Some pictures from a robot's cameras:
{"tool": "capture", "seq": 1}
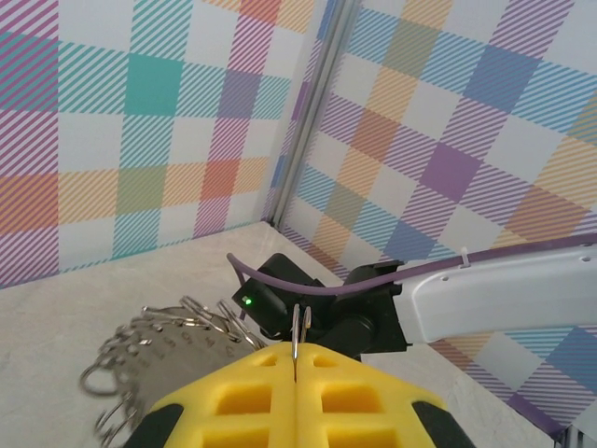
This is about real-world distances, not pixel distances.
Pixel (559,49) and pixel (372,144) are 13.5 in apart.
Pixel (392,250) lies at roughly 31.6 in from the camera.
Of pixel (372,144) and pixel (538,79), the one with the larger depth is pixel (372,144).
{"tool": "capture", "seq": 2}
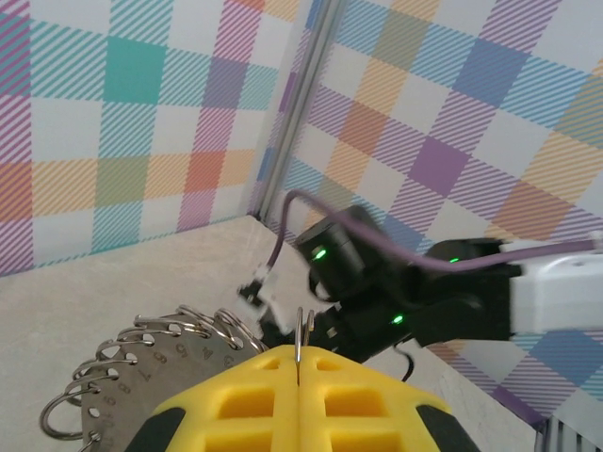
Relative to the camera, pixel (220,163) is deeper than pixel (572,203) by 7.3 in.
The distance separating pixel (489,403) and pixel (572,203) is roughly 14.2 in.
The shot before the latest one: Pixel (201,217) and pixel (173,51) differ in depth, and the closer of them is pixel (173,51).
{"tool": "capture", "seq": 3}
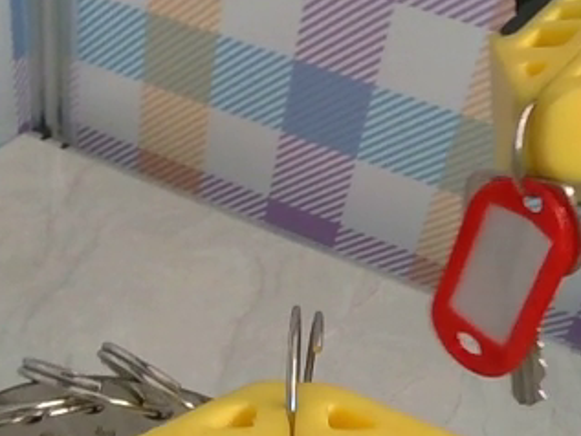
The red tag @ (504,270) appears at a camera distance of 5.5 in.
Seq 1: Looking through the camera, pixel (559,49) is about 22.0 in away.
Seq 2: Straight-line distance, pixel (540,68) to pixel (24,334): 32.6 in.
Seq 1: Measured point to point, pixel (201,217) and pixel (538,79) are 25.9 in apart.
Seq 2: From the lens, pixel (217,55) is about 24.5 in away.
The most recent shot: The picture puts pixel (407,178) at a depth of 29.5 in.
